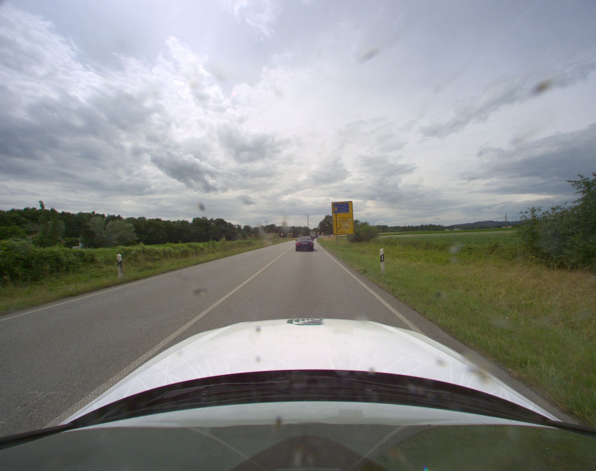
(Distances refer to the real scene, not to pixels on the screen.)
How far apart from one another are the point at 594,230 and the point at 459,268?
408 cm

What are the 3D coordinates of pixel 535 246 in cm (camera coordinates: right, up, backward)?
(1042, -54, -997)

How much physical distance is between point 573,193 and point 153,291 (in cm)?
1449

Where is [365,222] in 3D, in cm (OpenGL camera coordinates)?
(1150, 203, -4038)

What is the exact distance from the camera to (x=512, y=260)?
1057 centimetres

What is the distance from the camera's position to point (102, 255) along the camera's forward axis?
12605 mm

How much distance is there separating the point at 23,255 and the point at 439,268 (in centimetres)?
1728

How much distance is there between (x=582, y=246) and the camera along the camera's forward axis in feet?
24.4

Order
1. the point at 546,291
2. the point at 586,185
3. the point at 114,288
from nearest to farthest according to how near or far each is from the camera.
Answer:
the point at 546,291 → the point at 114,288 → the point at 586,185

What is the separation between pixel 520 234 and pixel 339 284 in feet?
28.7

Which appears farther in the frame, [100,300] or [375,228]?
[375,228]

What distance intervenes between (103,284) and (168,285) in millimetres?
2051

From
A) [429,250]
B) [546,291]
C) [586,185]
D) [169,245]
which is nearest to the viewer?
[546,291]

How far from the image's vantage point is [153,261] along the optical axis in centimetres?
1553

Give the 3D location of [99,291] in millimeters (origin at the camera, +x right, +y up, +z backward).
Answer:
(-6061, -1683, -6655)

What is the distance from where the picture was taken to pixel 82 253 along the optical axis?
1111cm

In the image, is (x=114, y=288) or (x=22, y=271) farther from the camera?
(x=22, y=271)

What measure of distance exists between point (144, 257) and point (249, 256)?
715 centimetres

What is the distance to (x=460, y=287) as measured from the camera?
22.6ft

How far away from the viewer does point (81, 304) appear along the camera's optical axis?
534cm

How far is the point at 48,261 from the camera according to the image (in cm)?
940

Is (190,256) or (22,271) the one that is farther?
(190,256)

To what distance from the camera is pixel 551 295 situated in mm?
5079
